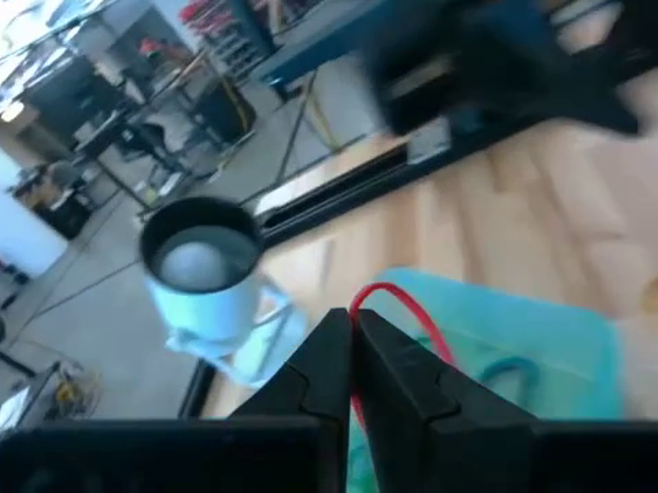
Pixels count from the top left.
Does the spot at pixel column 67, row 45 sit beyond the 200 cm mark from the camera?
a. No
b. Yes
b
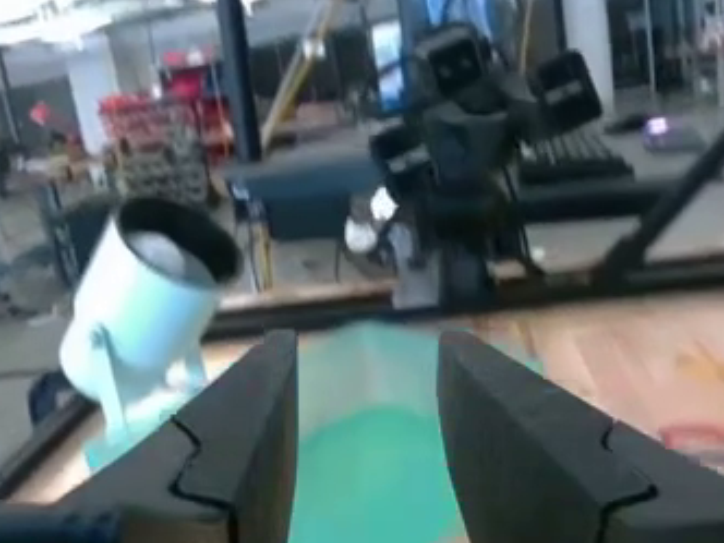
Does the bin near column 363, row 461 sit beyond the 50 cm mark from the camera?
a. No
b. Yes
a
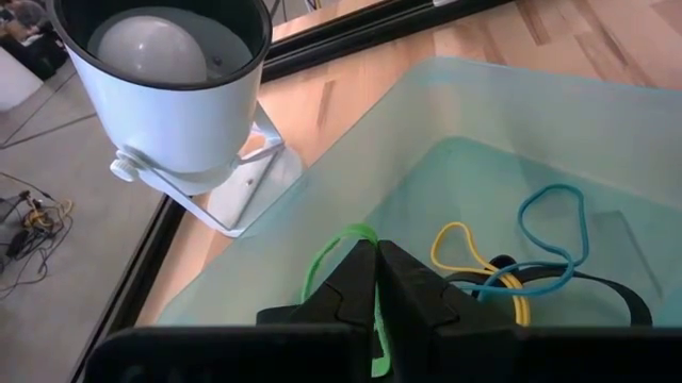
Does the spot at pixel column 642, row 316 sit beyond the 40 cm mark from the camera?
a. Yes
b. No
b
